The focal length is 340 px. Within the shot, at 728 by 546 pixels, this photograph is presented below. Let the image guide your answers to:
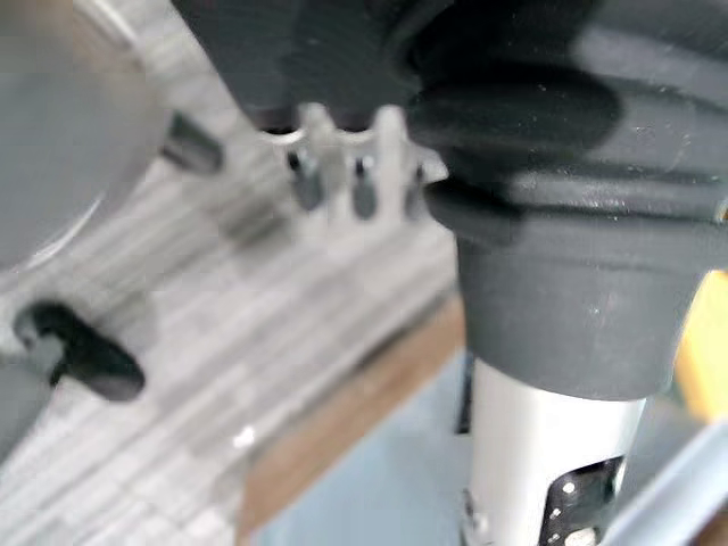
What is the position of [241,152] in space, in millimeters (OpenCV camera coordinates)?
(-203, -199, 525)

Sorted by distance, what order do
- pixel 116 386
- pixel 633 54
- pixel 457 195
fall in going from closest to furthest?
pixel 633 54 < pixel 457 195 < pixel 116 386

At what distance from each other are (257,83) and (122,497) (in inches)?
29.31

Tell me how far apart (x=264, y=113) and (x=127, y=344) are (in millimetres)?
572

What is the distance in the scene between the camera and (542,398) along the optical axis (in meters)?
0.068

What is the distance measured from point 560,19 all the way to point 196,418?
0.680m

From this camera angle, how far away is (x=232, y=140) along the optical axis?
0.516 metres

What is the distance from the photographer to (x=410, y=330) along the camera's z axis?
2.107 feet

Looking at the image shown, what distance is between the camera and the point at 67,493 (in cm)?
55.6

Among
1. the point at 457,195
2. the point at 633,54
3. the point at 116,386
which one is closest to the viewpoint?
the point at 633,54

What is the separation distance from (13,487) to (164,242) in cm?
45.7

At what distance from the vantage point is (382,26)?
0.222 ft

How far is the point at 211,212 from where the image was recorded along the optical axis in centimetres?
53.3

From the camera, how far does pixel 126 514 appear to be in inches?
23.04

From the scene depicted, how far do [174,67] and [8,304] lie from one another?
0.405 metres

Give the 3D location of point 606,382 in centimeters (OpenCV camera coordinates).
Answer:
(4.1, 1.8, 6.2)

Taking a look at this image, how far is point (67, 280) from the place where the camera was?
50.0 cm

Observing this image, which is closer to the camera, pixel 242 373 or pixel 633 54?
pixel 633 54

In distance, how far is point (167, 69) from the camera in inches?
18.56

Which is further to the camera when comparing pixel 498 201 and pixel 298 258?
pixel 298 258

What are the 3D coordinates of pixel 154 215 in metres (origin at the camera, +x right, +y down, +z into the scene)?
(-0.328, -0.102, 0.514)

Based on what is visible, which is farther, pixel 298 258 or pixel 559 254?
pixel 298 258

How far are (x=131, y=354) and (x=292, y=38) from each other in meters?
0.616
